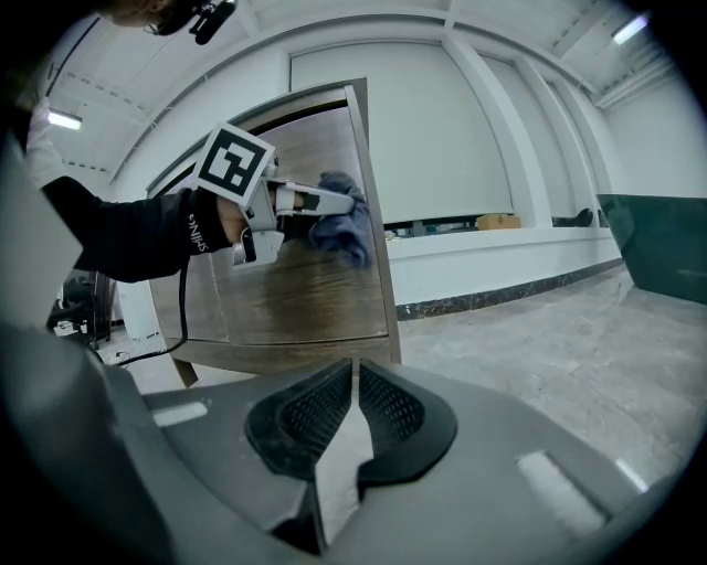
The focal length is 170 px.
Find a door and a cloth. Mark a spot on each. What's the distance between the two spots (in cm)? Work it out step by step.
Door: at (299, 292), depth ≈ 29.1 cm
Cloth: at (340, 226), depth ≈ 21.5 cm
Difference across the image ≈ 12.7 cm
Depth difference = 29.1 - 21.5 = 7.6 cm
Distance = sqrt(difference across the image^2 + depth difference^2) = sqrt(12.7^2 + 7.6^2) = 14.8 cm
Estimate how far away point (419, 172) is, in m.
0.878
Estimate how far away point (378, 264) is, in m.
0.273
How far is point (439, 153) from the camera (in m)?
0.850
